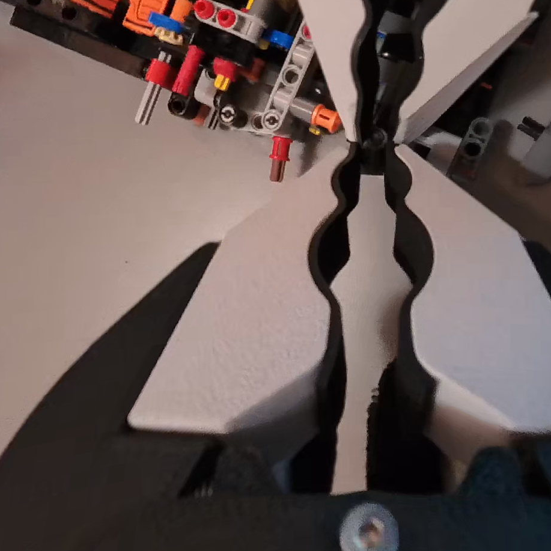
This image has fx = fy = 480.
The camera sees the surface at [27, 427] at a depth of 7.5 cm.
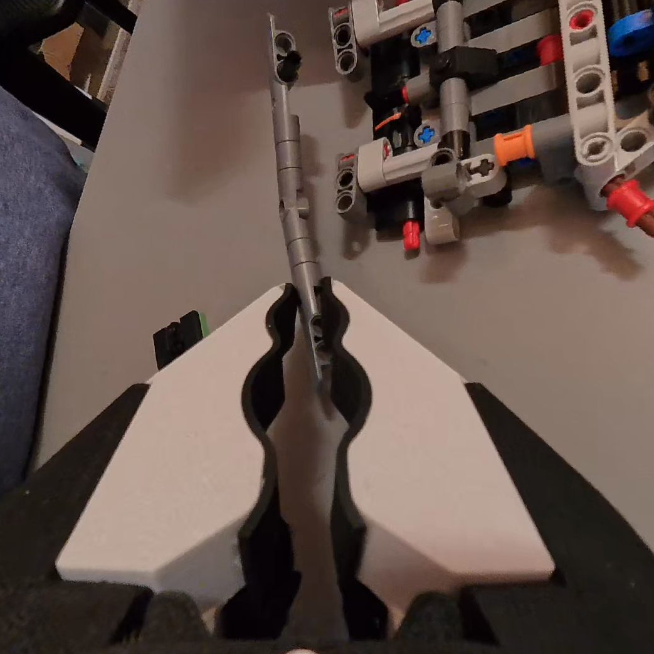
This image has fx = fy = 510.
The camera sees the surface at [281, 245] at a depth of 18.4 cm.
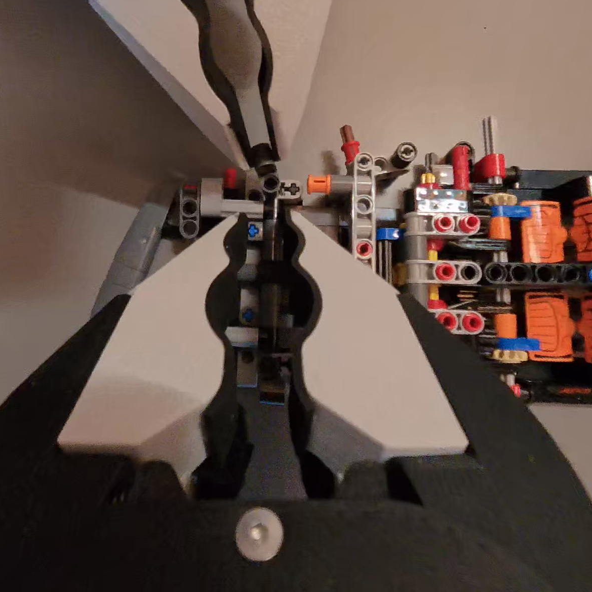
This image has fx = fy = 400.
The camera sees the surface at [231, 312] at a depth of 10.8 cm.
